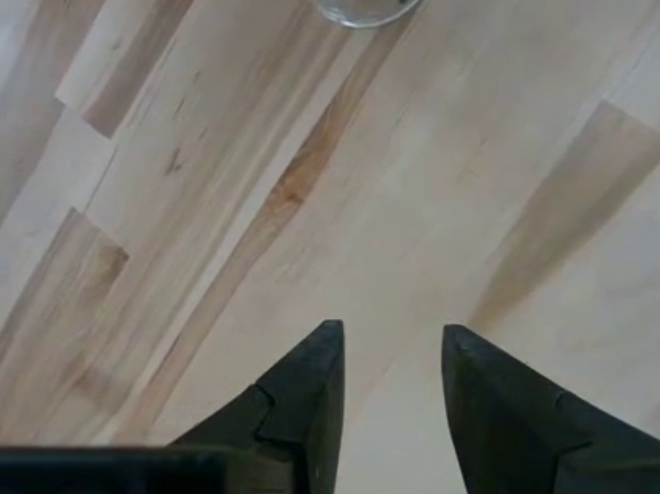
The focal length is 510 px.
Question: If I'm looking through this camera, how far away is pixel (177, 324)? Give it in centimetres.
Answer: It's 24.4 cm away.

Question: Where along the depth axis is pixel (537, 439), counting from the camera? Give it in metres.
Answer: Looks like 0.061 m.

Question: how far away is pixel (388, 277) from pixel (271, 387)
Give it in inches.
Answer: approx 5.7 in

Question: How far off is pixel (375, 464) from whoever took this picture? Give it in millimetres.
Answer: Roughly 213 mm from the viewpoint.

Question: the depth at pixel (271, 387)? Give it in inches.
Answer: 2.9 in, roughly.

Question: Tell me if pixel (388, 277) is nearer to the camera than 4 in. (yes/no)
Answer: No

